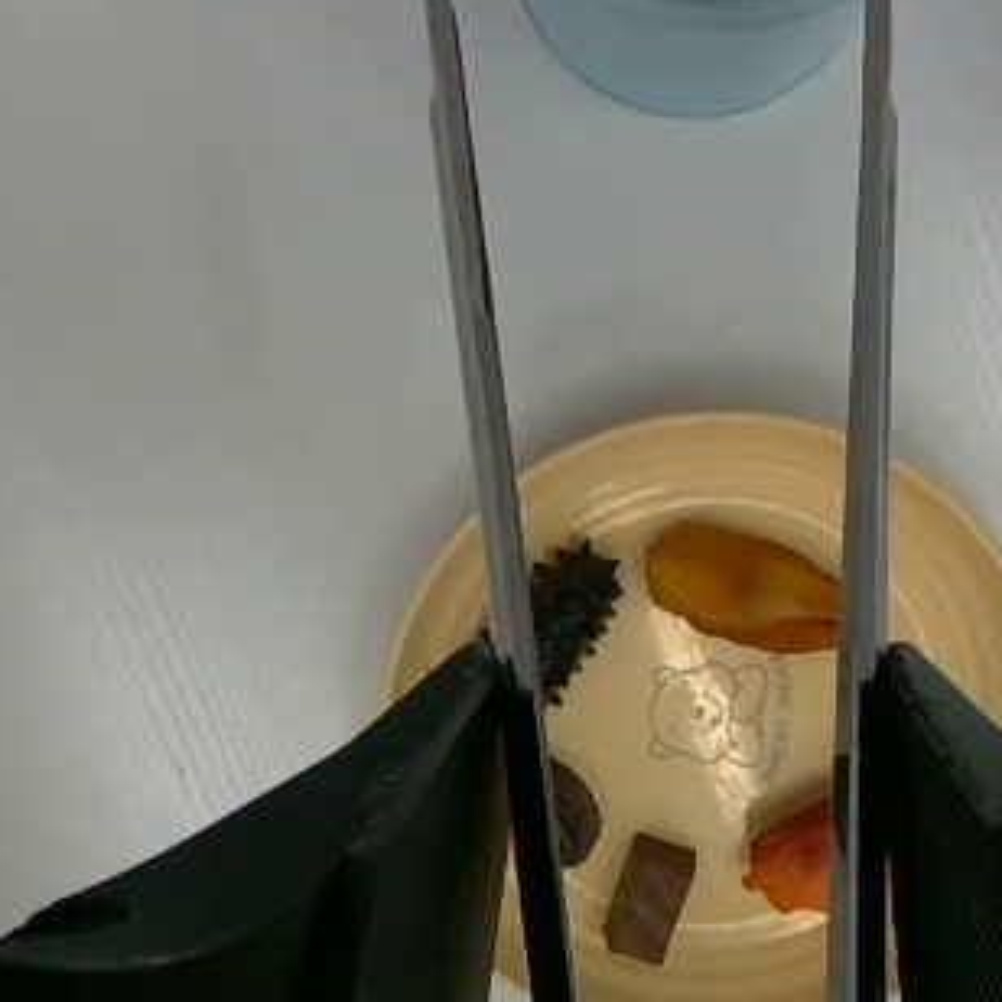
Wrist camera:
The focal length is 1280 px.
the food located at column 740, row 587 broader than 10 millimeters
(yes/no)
yes
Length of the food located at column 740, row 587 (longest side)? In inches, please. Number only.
2.4
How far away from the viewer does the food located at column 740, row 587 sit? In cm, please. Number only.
37.5
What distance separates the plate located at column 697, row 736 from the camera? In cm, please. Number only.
39.8
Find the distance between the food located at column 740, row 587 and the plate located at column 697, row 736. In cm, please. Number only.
5.5
